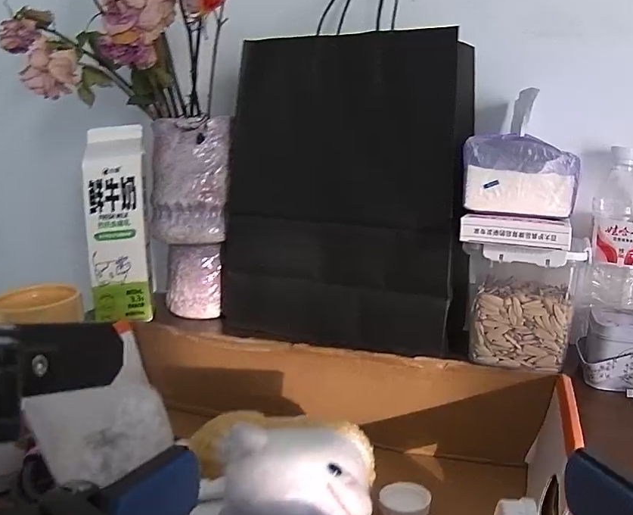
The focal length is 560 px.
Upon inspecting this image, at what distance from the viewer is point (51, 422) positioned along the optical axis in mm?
249

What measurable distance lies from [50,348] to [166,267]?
579 mm

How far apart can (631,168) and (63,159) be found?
0.849 m

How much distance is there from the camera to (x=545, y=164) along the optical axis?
0.459m

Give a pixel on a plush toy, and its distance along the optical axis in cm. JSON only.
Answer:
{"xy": [293, 485], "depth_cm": 20.7}

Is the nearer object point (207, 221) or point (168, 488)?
point (168, 488)

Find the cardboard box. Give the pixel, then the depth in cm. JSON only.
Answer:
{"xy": [353, 379], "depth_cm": 36.9}

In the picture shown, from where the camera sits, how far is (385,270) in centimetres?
55.6

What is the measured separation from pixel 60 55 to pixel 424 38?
406 millimetres

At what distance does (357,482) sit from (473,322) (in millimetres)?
333

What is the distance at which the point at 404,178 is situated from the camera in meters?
0.535

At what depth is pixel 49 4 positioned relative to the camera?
86.5 cm

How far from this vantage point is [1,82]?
945 millimetres

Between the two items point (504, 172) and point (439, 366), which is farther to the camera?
point (504, 172)

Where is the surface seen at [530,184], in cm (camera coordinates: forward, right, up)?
(46.7, 18.6, 6.7)

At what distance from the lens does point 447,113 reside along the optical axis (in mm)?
503

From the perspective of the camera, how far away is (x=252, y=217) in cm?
62.0

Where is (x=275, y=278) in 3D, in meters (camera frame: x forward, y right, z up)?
(0.614, -0.045, -0.022)

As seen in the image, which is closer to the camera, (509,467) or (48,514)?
(48,514)

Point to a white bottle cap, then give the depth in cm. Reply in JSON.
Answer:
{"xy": [406, 504], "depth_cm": 29.2}
